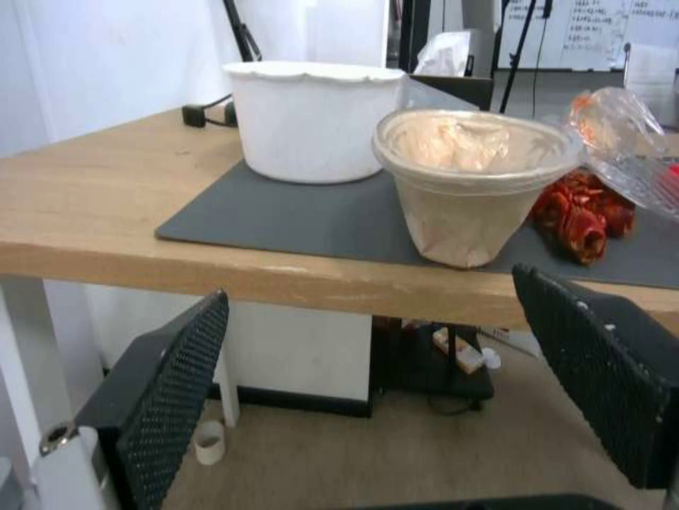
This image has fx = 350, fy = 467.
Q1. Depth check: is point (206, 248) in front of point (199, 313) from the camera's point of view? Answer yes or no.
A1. No.

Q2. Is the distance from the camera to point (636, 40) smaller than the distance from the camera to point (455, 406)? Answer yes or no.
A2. No.

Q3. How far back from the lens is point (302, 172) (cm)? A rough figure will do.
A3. Roughly 39 cm.

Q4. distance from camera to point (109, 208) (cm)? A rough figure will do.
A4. I'd estimate 34 cm.

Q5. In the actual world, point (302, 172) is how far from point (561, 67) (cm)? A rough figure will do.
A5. 265 cm

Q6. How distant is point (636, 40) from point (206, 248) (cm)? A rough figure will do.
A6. Close to 302 cm.

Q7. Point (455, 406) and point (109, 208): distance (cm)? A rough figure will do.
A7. It comes to 115 cm.

